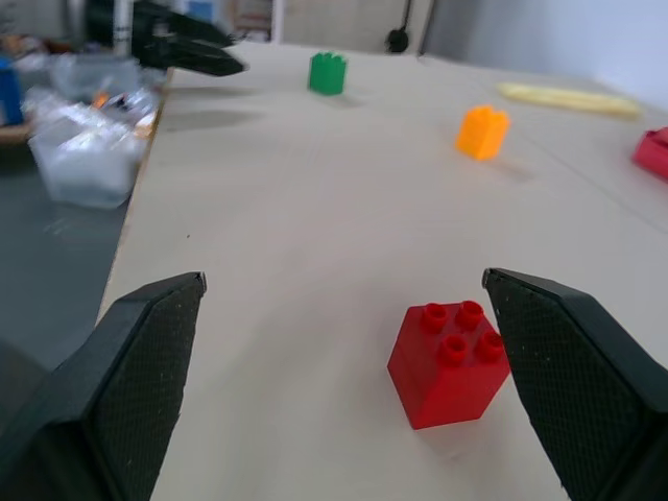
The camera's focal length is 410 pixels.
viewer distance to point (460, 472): 148 millimetres
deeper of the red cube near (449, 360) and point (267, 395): Point (267, 395)
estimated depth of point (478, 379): 147 millimetres
